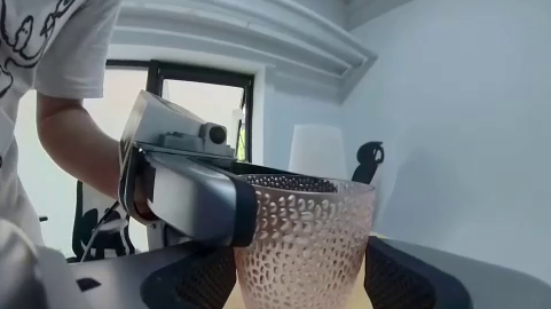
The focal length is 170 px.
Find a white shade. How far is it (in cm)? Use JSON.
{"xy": [319, 153], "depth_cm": 36.7}
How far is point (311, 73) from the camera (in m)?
1.794
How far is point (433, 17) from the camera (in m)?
1.055
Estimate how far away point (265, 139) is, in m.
1.465
